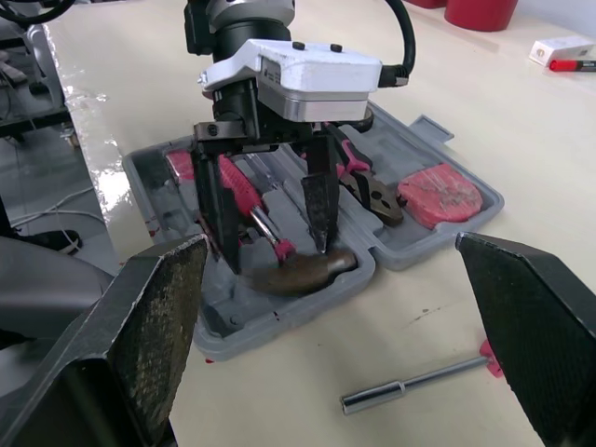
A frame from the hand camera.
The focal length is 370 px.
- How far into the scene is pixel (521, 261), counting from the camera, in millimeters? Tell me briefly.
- About 73 millimetres.
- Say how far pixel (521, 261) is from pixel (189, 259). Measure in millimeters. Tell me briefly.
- approx 73 millimetres
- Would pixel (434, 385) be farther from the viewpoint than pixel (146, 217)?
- no
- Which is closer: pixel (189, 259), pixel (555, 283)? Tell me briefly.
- I'd say pixel (555, 283).
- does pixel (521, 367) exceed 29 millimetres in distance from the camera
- yes
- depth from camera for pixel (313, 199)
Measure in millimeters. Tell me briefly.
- Looks like 239 millimetres.
